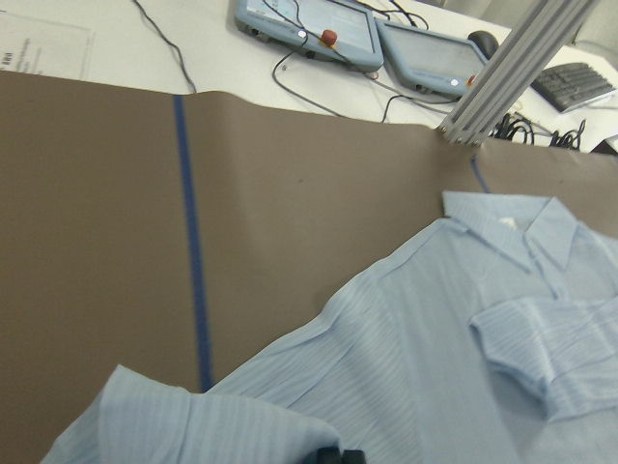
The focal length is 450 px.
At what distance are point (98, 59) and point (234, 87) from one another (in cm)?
20.4

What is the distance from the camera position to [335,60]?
0.83m

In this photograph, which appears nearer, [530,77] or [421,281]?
[421,281]

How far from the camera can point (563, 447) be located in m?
0.45

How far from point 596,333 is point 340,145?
0.40m

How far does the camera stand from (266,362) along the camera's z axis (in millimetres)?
367

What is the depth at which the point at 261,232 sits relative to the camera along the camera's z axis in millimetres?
446

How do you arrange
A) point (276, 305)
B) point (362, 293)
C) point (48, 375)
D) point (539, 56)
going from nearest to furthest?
point (48, 375)
point (276, 305)
point (362, 293)
point (539, 56)

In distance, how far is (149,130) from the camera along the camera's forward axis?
1.514 feet

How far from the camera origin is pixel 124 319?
0.34 m

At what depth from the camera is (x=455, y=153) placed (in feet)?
2.29

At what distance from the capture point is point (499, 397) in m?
0.45

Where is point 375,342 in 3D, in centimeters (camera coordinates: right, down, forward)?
(6.3, 10.3, 42.9)

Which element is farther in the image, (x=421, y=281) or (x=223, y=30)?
(x=223, y=30)

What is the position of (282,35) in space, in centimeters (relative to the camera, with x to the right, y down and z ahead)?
(-4.8, -35.0, 78.9)

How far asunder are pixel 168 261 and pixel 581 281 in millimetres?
553

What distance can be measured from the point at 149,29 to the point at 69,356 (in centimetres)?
61.2

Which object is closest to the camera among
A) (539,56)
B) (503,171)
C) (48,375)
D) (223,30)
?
(48,375)

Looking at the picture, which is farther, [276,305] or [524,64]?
[524,64]

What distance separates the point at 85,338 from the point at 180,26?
633 mm

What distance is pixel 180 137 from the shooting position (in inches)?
18.66

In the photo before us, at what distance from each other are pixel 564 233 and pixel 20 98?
70.4 cm

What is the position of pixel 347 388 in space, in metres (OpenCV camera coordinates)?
(0.032, 0.131, 0.385)
